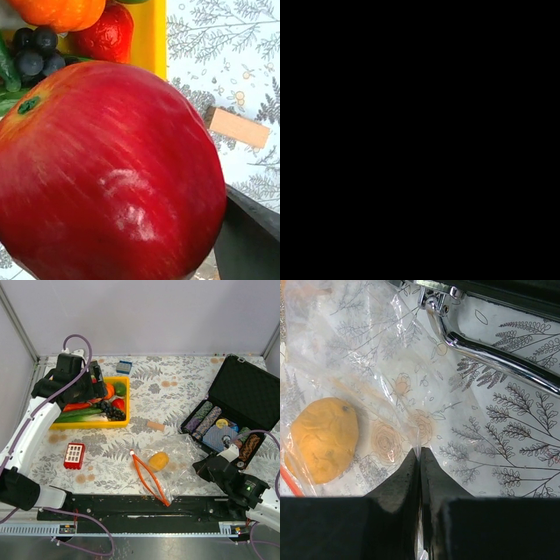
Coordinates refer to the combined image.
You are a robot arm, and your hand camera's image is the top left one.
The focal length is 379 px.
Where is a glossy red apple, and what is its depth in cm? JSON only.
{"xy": [100, 179], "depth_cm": 9.9}
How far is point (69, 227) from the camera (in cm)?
10.1
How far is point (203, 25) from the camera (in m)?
0.406
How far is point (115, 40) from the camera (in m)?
0.322
